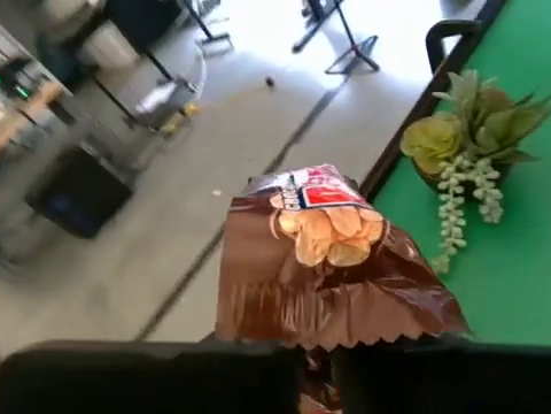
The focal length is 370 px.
Input: What is the direct line distance between the brown candy bar at (330, 270) and the surface at (279, 101)?
1) 2.5 m
2) 1.1 m
3) 0.7 m
4) 1.6 m
Output: 1) 2.5 m
Input: Can you estimate how far the surface at (414, 71) is from the surface at (249, 174)?
1) 2.1 m
2) 1.0 m
3) 4.4 m
Output: 2) 1.0 m
Input: Which of the surface at (385, 33) and the brown candy bar at (330, 270) is the camera farther from?
1) the brown candy bar at (330, 270)
2) the surface at (385, 33)
Output: 2) the surface at (385, 33)
Input: Estimate the distance from the camera to the surface at (279, 101).
1) 1.5 m
2) 2.5 m
Output: 2) 2.5 m
Input: What's the depth to the surface at (414, 71)?
1) 0.5 m
2) 0.9 m
3) 2.0 m
Output: 3) 2.0 m
Input: The surface at (72, 326) vs the surface at (129, 97), which is nearer the lens?
1) the surface at (129, 97)
2) the surface at (72, 326)
Output: 2) the surface at (72, 326)
Input: Which of these two is further from the camera: the surface at (249, 174), the surface at (272, 316)?
1) the surface at (249, 174)
2) the surface at (272, 316)
Output: 1) the surface at (249, 174)
